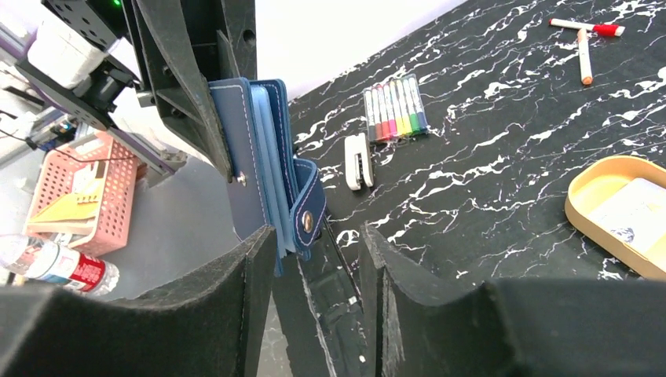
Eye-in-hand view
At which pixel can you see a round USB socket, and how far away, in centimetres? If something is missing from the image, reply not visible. not visible
Find any tray. Give the pixel, then the depth in centimetres. If something is missing from the image, reply not visible. column 584, row 200, 41.7 centimetres
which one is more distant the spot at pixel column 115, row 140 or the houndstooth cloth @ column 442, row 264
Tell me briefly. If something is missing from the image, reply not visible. not visible
